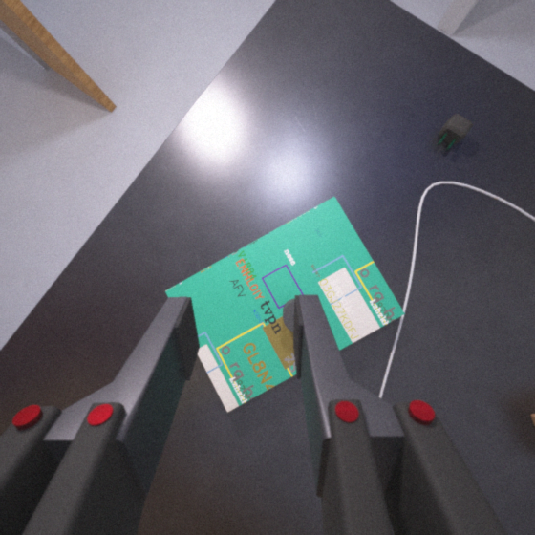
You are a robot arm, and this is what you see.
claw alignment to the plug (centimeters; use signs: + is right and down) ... 23.6, -5.9
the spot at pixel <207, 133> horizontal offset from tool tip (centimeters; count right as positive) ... -7.3
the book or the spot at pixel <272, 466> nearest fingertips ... book
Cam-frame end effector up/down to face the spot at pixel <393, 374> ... down
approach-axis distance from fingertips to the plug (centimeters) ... 29.2
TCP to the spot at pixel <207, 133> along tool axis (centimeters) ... 33.5
